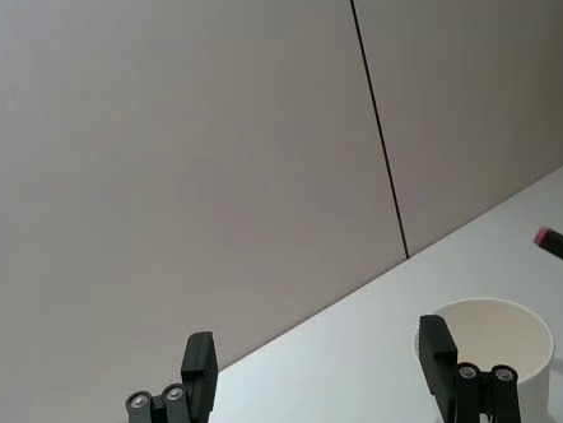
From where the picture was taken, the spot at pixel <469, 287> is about 56 cm away.
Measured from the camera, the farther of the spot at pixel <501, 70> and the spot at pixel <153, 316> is the spot at pixel <501, 70>.
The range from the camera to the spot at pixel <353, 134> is 56 cm.
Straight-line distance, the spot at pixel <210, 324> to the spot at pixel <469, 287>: 29 cm.
